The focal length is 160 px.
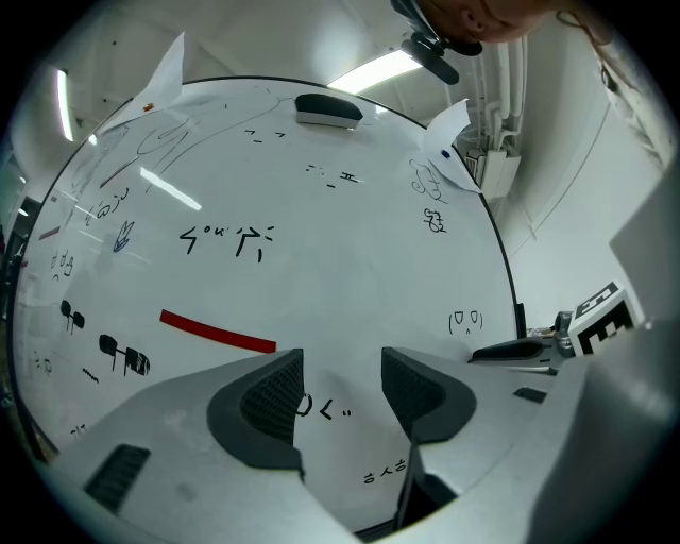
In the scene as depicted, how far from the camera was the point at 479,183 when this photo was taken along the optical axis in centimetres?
175.2

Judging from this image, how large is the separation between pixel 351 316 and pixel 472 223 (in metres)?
0.326

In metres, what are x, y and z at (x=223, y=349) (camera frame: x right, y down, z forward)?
(-0.094, 0.062, 0.103)

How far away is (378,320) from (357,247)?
0.078 m

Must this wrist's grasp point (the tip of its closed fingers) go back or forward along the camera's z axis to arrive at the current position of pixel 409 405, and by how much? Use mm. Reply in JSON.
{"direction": "back", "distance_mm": 47}

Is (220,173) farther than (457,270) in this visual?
No

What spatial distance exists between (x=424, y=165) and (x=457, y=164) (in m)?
0.212

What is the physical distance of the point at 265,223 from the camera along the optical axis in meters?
0.143

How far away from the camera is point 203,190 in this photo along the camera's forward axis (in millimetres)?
130

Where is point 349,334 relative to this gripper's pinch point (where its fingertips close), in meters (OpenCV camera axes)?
(-0.002, 0.003, 0.028)

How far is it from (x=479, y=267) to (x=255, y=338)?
0.348 m

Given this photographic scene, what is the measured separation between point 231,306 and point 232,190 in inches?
4.74

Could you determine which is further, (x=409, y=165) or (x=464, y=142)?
(x=464, y=142)

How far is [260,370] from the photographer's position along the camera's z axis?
0.060 m

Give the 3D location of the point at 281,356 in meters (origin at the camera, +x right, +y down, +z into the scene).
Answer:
(-0.033, 0.047, 0.079)

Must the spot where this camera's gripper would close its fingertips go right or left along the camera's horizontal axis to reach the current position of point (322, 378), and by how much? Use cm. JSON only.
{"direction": "left", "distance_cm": 2.4}

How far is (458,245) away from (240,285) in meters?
0.304

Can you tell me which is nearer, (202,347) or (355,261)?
(202,347)

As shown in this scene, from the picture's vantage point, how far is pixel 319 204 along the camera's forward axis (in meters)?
0.167

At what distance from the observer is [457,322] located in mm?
184

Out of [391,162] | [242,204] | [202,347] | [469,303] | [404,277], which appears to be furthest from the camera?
[391,162]

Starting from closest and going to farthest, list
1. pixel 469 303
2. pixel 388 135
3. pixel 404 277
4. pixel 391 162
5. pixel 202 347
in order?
pixel 202 347, pixel 404 277, pixel 469 303, pixel 391 162, pixel 388 135

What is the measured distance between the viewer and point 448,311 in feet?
0.602

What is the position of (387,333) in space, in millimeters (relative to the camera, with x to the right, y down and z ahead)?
(45, 61, 150)

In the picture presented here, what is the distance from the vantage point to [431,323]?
0.170 meters

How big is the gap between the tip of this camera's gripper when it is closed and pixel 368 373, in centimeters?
5.0

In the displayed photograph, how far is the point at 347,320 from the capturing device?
142 millimetres
